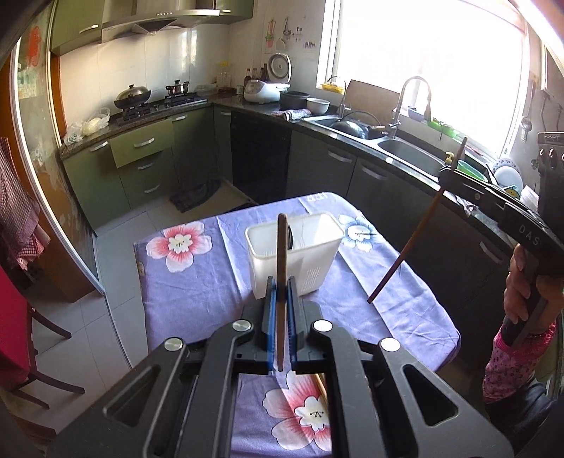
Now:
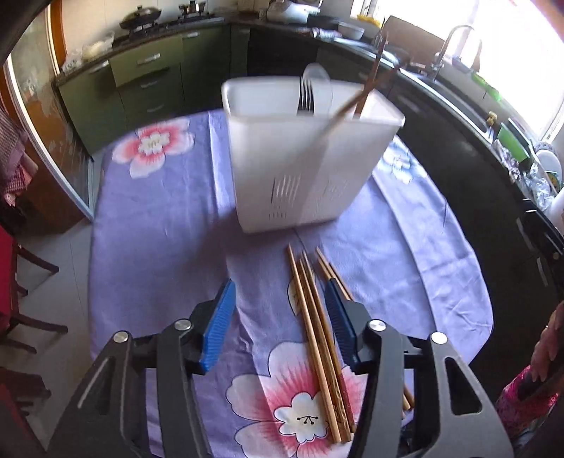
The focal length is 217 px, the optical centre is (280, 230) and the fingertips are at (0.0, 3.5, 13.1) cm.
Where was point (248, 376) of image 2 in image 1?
[275, 390]
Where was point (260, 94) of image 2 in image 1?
[264, 236]
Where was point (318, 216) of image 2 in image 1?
[305, 291]
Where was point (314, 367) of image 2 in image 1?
[314, 380]
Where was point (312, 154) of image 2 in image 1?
[296, 264]
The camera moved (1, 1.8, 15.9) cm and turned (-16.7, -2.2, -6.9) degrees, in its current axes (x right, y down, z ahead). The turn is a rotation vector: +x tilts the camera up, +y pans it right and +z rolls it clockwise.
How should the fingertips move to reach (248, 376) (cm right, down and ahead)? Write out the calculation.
Same point in image 1: (275, 390)
Lens distortion: too large to triangulate
Depth ≈ 17.6 cm
Right of the camera ≈ -3.1 cm
Down from the camera ≈ 14.2 cm
Offset = (right, down, depth) − fingertips = (-3.1, 14.2, 17.6) − (0.0, 3.5, 13.1) = (-3.1, 10.7, 4.5) cm
Between the fingers? no
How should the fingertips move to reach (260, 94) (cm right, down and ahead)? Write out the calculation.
Same point in image 1: (264, 236)
Lens distortion: too large to triangulate
Depth ≈ 15.3 cm
Right of the camera ≈ -1.6 cm
Down from the camera ≈ -11.2 cm
Offset = (right, down, depth) − fingertips = (-1.6, -11.2, 15.3) − (0.0, 3.5, 13.1) = (-1.6, -14.7, 2.2) cm
Between the fingers? no
